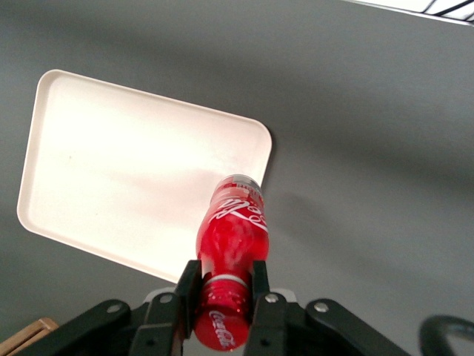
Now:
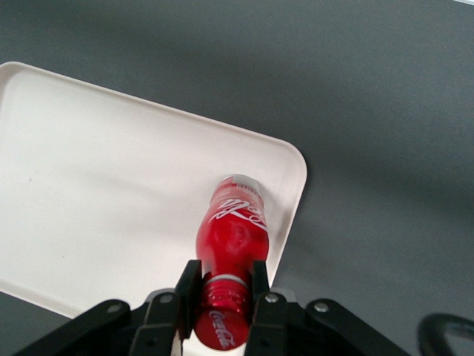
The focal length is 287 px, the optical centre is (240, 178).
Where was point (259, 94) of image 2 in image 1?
[236, 85]
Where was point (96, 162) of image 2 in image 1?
[118, 142]
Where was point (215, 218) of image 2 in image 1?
moved
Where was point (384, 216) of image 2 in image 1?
[334, 174]
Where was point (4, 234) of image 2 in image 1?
[53, 199]
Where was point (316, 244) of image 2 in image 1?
[283, 197]
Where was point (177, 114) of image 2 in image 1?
[176, 103]
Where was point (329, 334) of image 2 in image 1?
on the gripper
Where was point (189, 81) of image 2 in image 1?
[183, 78]
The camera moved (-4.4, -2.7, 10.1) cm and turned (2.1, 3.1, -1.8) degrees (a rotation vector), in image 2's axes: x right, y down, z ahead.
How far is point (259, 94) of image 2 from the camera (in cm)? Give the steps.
In image 1: (236, 85)
Lens distortion: small
Without the rotation = (236, 85) rotated by (-2.1, -3.1, 1.8) degrees = (223, 96)
Disparity in x = 223 − 259 = -36 px
Pixels from centre = 223 − 240 = -17 px
Depth = (focal length × move right − pixels from centre × move ahead) ÷ disparity = (287 × (-4.4) − (-17) × 10.1) ÷ (-36) = (-1262.8 − (-171.7)) ÷ (-36) = -1091.1 ÷ (-36) = 30.3 cm
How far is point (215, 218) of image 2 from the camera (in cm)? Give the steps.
In image 1: it moved, so can't triangulate
Depth ≈ 18.2 cm
